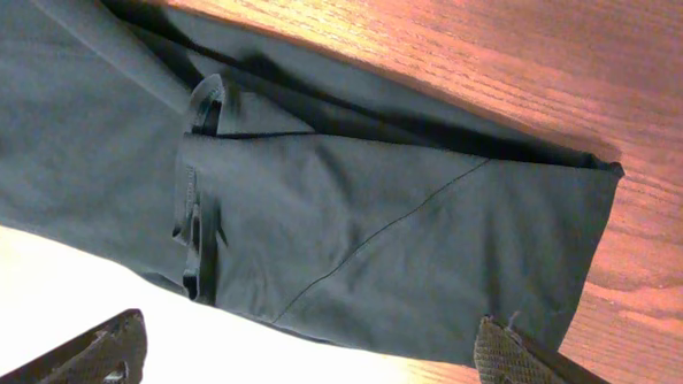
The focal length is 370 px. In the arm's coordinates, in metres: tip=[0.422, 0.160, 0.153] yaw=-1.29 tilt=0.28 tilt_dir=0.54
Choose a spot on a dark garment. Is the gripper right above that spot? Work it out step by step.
Dark garment: at (350, 213)
Where the gripper would land: (329, 225)
Error right in the picture ≈ 0.013 m
Error up in the picture ≈ 0.008 m
Picture right, in the arm's axes = (cos(yaw), sin(yaw)) = (cos(-1.29), sin(-1.29)) = (0.277, -0.961)
Picture up, in the arm's axes = (-sin(yaw), cos(yaw)) = (0.961, 0.277)
Move = error right × picture right + error up × picture up = 0.013 × (0.277, -0.961) + 0.008 × (0.961, 0.277) = (0.011, -0.010) m
New position = tip + move = (0.422, 0.160) + (0.011, -0.010) = (0.433, 0.150) m
Distance to move = √(0.011² + (-0.010)²) = 0.015 m
Lined up (within 0.02 m)? 0.015 < 0.02, so yes
